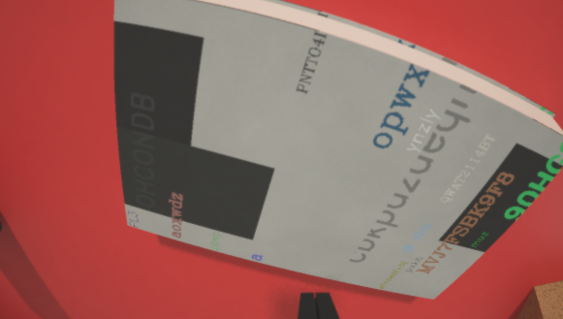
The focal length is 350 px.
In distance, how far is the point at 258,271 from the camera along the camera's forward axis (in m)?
0.217

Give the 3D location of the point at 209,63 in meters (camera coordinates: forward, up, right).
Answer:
(0.106, 0.030, -0.022)

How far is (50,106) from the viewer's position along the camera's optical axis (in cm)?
15.4

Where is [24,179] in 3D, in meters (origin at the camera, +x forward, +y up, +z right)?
(0.195, -0.010, -0.175)

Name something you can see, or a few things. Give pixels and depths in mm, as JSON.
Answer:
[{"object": "book", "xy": [316, 139], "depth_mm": 119}]

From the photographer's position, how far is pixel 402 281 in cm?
16.7

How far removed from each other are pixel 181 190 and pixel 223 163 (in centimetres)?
2.6

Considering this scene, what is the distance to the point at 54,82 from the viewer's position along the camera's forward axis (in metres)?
0.144

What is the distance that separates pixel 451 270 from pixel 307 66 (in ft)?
0.411

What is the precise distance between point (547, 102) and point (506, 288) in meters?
0.151

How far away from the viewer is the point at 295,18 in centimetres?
10.4

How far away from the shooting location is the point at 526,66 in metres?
0.111

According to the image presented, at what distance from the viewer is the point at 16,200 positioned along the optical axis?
21.2 cm

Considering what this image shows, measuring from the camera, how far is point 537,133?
0.337ft

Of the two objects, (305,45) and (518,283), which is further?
(518,283)

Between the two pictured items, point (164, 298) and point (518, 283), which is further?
point (164, 298)

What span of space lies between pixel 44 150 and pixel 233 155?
13.0 centimetres
